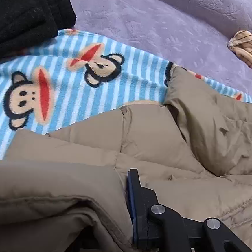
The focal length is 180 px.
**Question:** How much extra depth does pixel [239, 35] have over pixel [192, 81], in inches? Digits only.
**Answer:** 8.0

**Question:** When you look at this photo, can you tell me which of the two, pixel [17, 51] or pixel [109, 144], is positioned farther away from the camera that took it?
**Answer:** pixel [17, 51]

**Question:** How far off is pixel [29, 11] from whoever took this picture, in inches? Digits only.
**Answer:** 8.0

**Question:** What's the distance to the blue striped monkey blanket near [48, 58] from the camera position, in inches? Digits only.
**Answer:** 9.2

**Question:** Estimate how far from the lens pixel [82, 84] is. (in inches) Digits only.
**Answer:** 9.4

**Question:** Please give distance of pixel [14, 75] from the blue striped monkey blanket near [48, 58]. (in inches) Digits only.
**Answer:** 2.3

